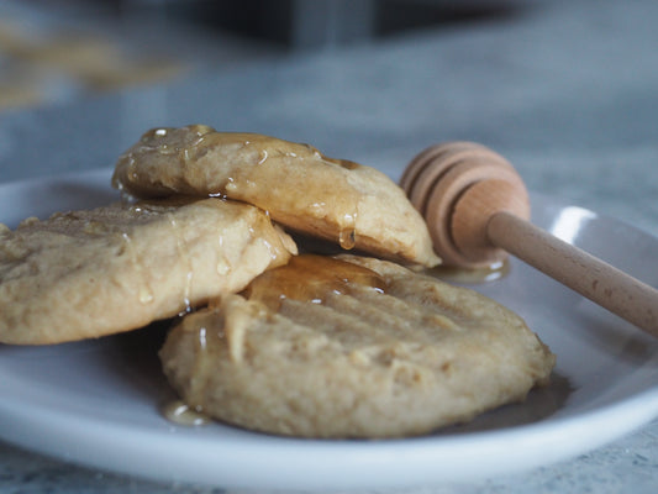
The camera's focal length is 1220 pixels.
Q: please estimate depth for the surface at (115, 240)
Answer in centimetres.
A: 22.4 cm.
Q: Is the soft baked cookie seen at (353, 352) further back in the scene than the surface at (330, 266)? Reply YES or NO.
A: NO.
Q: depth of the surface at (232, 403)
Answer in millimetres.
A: 204 mm.
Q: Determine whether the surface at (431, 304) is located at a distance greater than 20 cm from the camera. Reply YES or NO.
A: YES.
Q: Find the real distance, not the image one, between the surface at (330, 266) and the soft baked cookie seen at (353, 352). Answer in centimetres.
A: 4.3 cm.
